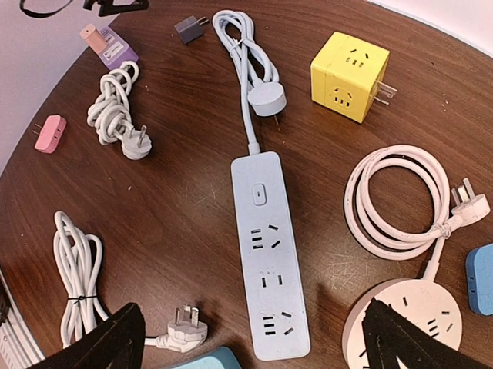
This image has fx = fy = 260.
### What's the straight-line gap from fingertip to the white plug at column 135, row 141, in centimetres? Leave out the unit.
23.4

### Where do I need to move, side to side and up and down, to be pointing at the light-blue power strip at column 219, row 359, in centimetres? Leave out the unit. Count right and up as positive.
[-2.6, -11.5]

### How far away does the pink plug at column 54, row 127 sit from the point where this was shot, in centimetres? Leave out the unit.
34.3

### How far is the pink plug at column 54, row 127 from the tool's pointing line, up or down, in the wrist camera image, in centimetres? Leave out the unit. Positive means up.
3.4

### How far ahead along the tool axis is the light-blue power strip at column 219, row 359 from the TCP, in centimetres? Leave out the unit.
4.2

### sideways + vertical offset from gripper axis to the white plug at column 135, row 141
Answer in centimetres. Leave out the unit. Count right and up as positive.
[-12.6, 2.2]

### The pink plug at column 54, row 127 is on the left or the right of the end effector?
left

